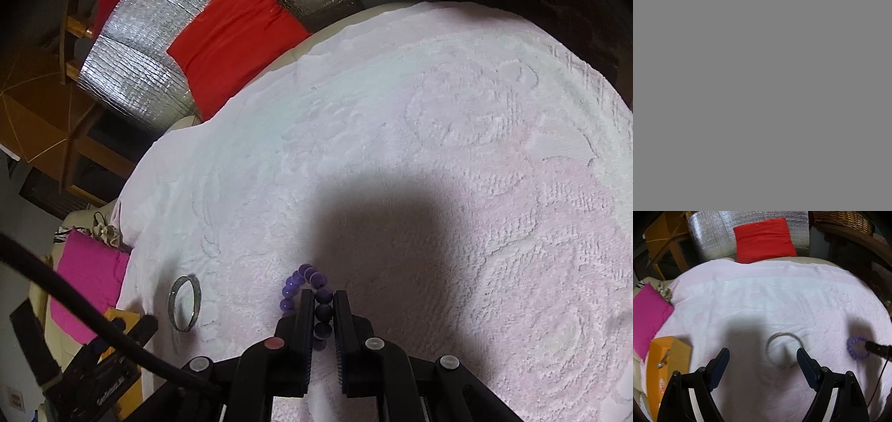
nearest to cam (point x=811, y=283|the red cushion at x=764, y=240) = point x=811, y=283
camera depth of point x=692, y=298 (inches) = 14.6
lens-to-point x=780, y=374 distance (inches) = 5.4
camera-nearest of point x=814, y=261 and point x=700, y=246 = point x=814, y=261
